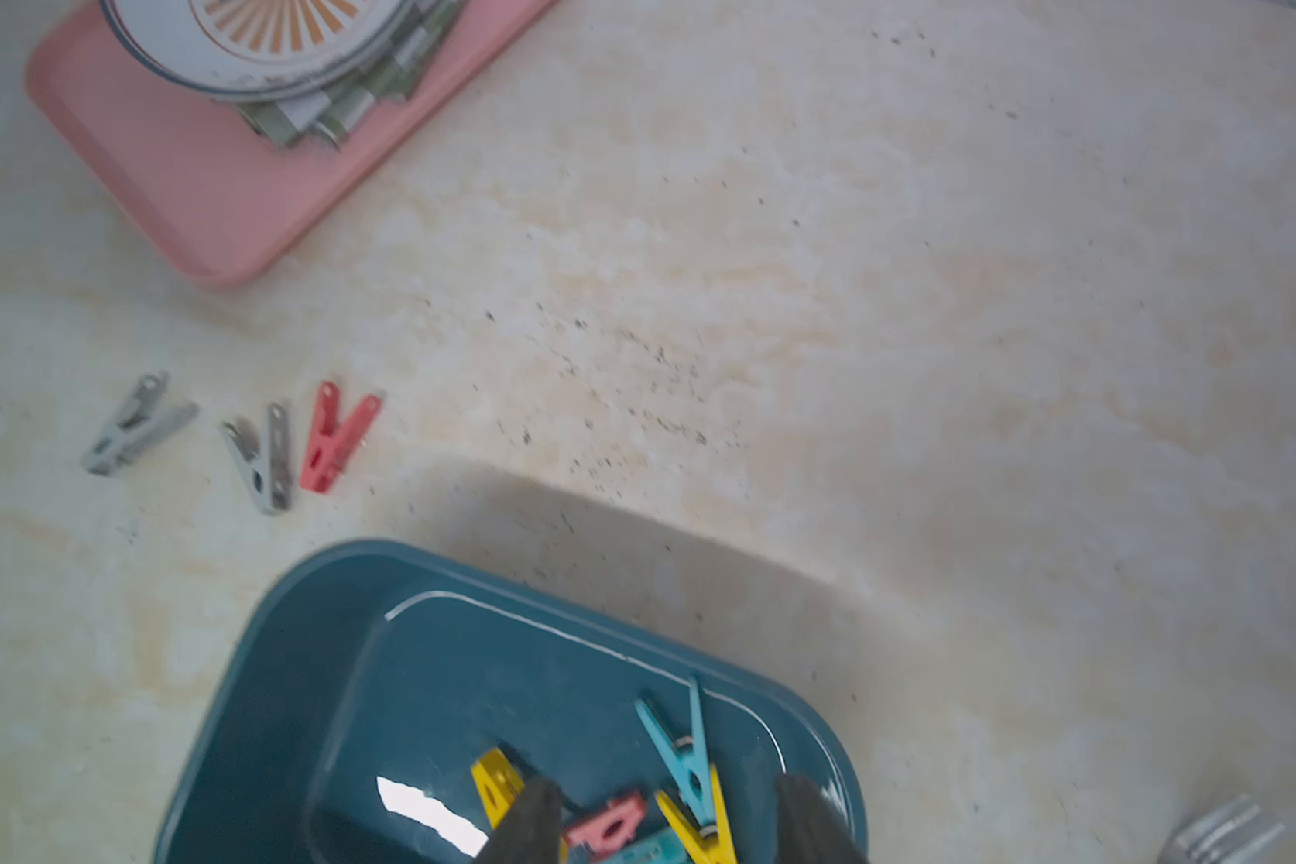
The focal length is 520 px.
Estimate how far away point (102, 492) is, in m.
0.283
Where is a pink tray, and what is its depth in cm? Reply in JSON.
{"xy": [224, 197], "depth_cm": 31.1}
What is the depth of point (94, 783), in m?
0.257
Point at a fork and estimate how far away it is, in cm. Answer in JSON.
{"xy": [1205, 852], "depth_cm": 22.4}
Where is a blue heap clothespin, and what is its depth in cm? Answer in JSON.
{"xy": [684, 756], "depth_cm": 23.4}
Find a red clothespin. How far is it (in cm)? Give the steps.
Location: (606, 830)
Edge pixels: (585, 844), (646, 804)
Apparent span = √((646 − 585)² + (844 − 804)²) = 73 px
Real span ≈ 3.1 cm
Distance from the camera = focal length × real span ÷ apparent span = 520 × 3.1 ÷ 73 = 22.1 cm
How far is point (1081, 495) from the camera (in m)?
0.256
